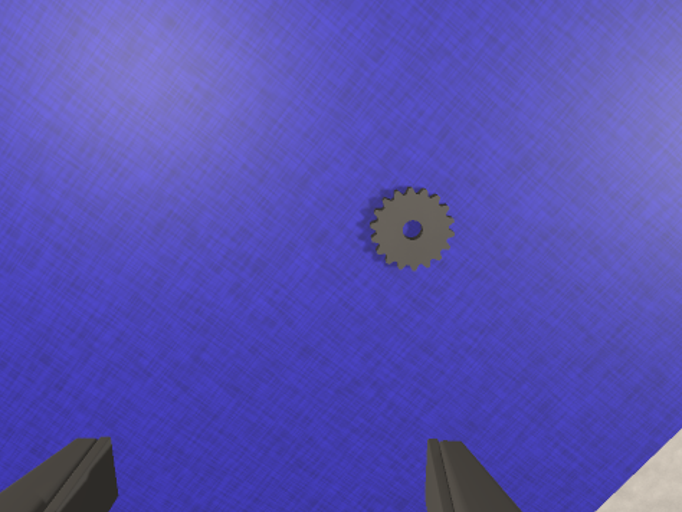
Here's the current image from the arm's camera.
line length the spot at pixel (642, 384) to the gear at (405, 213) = 21.4 centimetres
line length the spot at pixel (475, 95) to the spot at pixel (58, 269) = 29.2 centimetres
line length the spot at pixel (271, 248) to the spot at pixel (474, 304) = 14.2 centimetres
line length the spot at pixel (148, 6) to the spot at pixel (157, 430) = 28.2 centimetres
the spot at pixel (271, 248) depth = 38.1 centimetres
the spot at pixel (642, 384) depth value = 40.4 centimetres
